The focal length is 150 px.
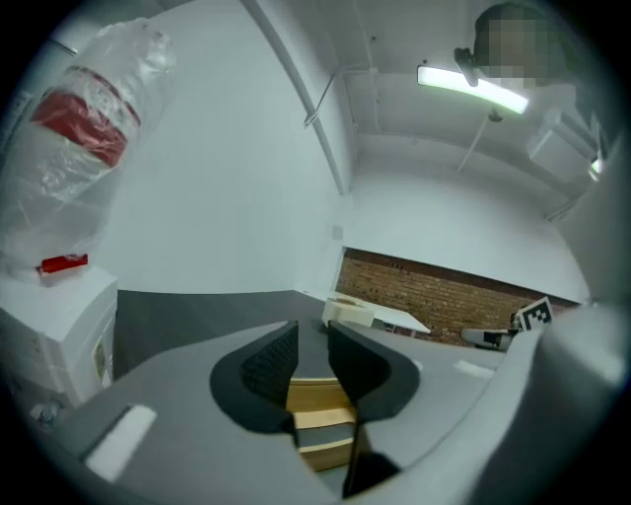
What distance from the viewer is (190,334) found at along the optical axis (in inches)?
11.01

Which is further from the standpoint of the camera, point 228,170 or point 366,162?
point 366,162

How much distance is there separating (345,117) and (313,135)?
851mm

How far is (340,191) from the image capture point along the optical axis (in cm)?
190.5

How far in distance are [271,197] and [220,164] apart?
353 millimetres

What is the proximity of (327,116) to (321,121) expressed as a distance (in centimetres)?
16.3

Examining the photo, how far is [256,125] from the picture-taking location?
0.57m

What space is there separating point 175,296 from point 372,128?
8.886 feet

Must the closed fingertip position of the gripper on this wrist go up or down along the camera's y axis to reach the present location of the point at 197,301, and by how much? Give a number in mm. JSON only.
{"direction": "down", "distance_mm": 123}

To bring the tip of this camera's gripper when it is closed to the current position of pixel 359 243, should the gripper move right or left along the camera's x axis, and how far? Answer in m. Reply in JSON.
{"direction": "right", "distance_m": 0.648}

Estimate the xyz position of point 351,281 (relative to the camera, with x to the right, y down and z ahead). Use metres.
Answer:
(0.571, 0.391, 2.036)

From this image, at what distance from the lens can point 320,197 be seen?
1416mm

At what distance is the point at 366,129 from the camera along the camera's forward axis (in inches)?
68.07

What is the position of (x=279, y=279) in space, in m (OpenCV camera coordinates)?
(-0.228, 0.189, 1.070)

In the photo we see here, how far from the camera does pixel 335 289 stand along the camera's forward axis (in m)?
2.09

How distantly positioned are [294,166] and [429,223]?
6.023ft

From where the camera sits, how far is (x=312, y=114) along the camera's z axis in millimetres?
881

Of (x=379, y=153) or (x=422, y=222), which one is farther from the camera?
(x=379, y=153)

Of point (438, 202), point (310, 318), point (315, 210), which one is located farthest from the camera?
point (438, 202)

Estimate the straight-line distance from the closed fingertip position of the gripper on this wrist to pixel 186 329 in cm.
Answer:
39.4

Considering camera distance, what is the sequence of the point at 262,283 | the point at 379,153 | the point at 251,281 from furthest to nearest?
the point at 379,153, the point at 262,283, the point at 251,281

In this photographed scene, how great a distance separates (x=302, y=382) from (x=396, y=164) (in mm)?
2718

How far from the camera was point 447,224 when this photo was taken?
5.095 ft

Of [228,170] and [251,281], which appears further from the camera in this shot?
[251,281]

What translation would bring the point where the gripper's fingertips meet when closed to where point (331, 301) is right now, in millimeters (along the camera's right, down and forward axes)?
(82, 151, 511)

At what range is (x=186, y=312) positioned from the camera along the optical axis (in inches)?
14.37

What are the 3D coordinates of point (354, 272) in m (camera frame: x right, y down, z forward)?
(0.614, 0.267, 2.044)
